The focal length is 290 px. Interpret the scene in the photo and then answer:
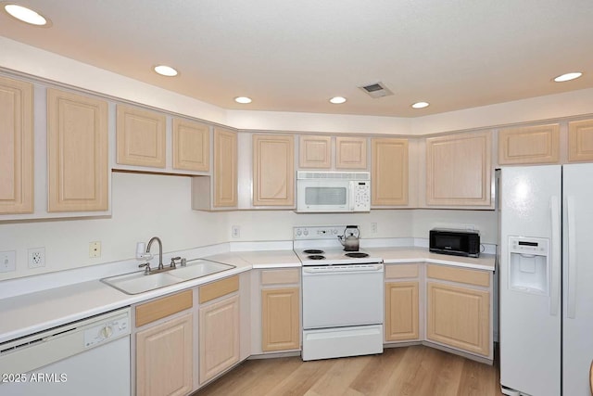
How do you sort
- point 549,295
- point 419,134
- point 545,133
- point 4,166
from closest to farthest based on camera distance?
point 4,166 → point 549,295 → point 545,133 → point 419,134

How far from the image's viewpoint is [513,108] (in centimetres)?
277

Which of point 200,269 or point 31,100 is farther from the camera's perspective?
point 200,269

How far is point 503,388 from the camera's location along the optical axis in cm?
218

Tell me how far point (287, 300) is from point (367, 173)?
1468 mm

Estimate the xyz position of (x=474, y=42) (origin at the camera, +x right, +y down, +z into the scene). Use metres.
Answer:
(1.03, -0.90, 1.69)

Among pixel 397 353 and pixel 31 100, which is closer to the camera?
pixel 31 100

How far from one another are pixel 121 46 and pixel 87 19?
28cm

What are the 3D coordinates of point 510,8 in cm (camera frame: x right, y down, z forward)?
(102, -90, 139)

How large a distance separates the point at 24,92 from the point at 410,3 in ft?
6.45

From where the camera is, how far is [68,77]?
191cm

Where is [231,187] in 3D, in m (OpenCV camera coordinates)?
(-0.61, -0.10, 2.73)

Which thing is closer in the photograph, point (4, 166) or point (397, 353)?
point (4, 166)

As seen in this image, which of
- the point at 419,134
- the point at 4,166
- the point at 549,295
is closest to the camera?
the point at 4,166

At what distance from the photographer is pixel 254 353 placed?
2549 millimetres

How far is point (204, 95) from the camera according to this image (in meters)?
2.61

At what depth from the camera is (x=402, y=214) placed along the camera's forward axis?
3418 mm

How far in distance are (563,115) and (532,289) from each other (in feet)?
5.15

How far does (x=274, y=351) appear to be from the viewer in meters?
2.59

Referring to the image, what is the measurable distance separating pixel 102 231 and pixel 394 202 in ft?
8.64

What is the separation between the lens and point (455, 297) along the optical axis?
2.61m

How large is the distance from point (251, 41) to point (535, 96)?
261 centimetres

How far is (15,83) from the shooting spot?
57.8 inches
